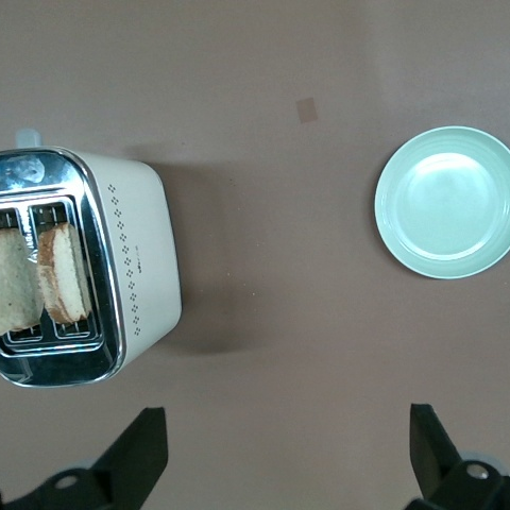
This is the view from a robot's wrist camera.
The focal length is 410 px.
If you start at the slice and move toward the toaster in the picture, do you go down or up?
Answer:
up
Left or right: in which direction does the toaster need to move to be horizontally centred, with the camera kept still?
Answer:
right
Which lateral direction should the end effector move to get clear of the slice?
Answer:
right
